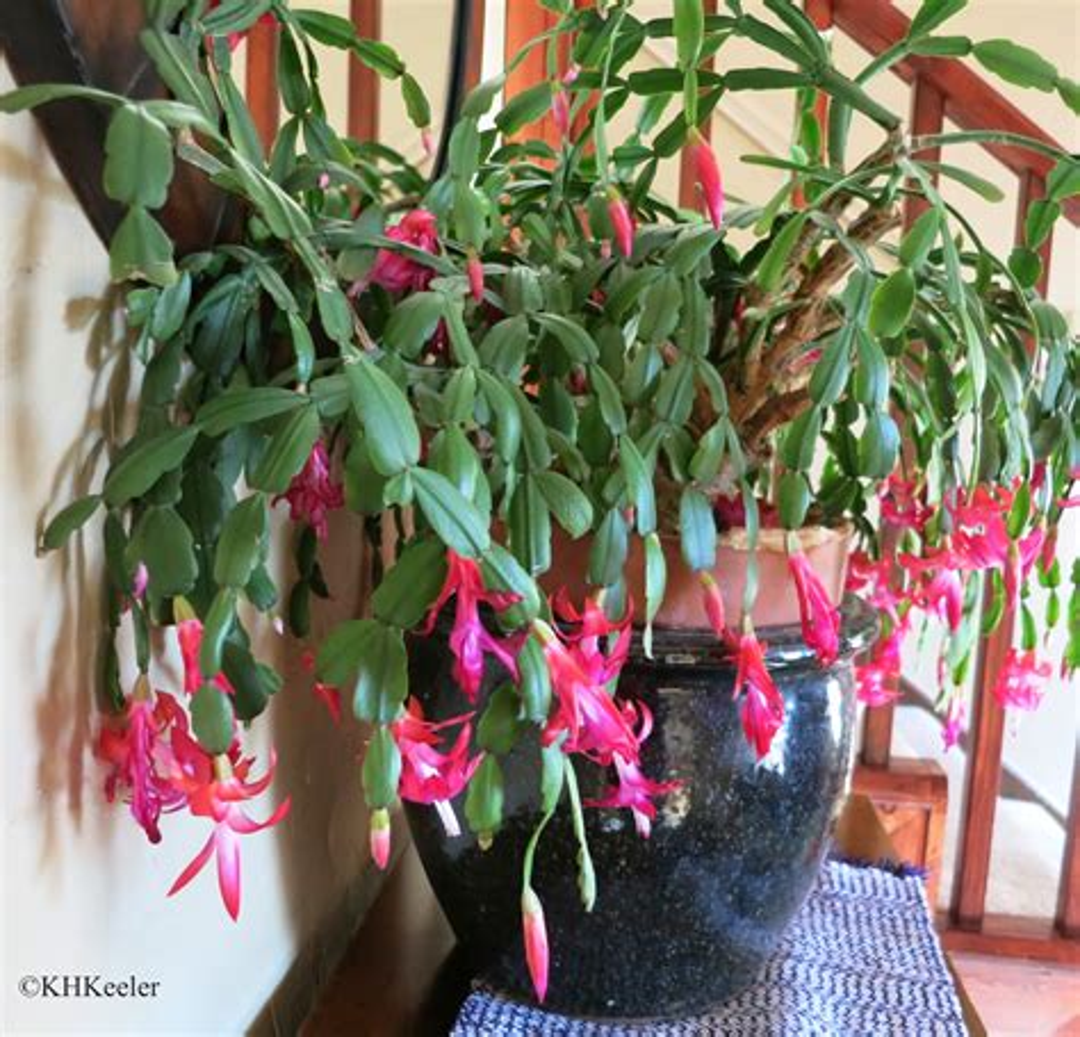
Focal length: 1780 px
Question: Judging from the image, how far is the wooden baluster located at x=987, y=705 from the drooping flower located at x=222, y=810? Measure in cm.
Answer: 131.3 centimeters

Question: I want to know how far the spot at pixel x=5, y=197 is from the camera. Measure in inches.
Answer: 27.4 inches

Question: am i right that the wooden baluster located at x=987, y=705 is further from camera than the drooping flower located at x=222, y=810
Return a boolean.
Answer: true

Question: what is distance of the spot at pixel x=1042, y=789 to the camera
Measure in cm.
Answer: 265.2 centimeters

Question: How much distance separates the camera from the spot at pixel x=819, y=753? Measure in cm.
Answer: 92.6 centimeters

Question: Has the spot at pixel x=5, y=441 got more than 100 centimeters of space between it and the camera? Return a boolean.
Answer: false

